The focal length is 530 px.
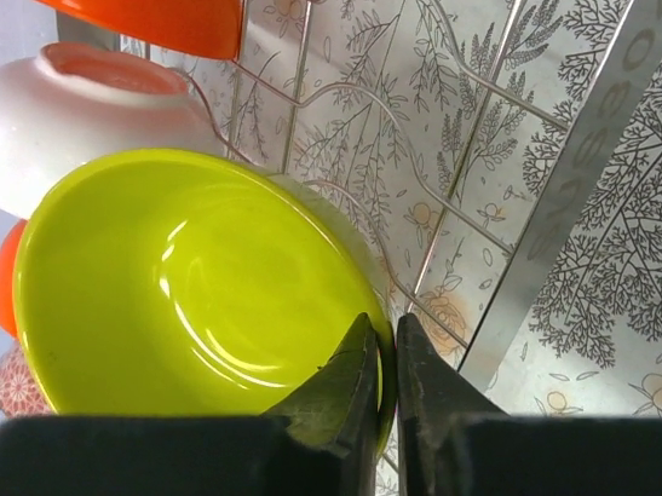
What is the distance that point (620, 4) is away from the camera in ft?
0.496

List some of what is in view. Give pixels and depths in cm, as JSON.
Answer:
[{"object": "green bowl", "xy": [189, 272], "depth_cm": 18.3}]

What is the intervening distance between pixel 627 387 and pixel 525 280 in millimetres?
54

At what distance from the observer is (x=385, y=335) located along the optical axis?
0.404 feet

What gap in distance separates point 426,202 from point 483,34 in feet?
0.238

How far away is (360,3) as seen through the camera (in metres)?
0.231

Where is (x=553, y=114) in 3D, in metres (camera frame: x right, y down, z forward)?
(0.078, -0.047, 0.176)

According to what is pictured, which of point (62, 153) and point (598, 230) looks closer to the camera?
point (598, 230)

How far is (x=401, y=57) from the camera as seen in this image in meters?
0.221

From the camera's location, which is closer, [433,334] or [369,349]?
[369,349]

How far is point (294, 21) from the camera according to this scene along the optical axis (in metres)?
0.267

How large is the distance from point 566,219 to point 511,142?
3.6cm

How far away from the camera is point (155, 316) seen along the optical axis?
0.187 metres

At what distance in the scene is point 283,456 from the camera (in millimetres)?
39

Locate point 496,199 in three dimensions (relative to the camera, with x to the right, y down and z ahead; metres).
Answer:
(0.066, -0.019, 0.202)

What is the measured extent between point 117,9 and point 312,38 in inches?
4.02

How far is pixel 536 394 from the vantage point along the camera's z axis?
0.683ft

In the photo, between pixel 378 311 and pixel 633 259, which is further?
pixel 633 259
